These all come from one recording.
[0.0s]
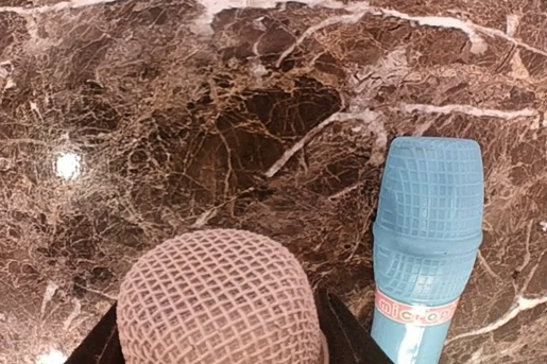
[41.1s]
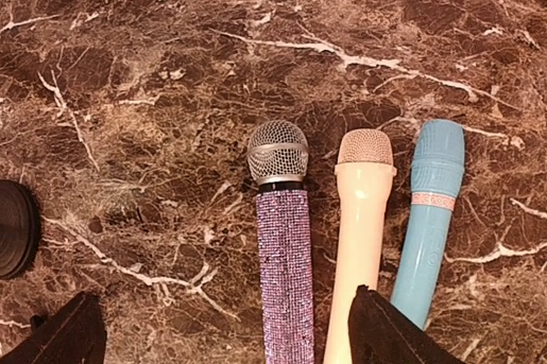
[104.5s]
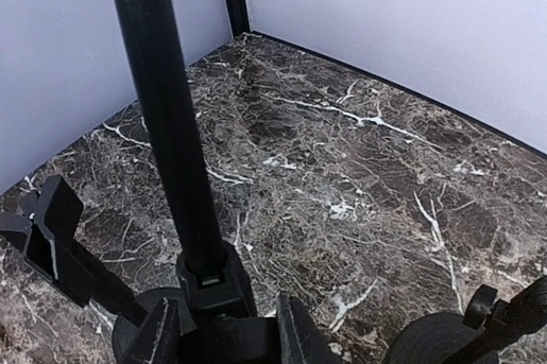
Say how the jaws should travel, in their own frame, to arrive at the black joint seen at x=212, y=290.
The move is 4 mm to the left, 6 mm up and 4 mm forward.
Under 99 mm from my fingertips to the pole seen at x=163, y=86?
yes
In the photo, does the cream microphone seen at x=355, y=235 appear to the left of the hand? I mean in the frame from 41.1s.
no
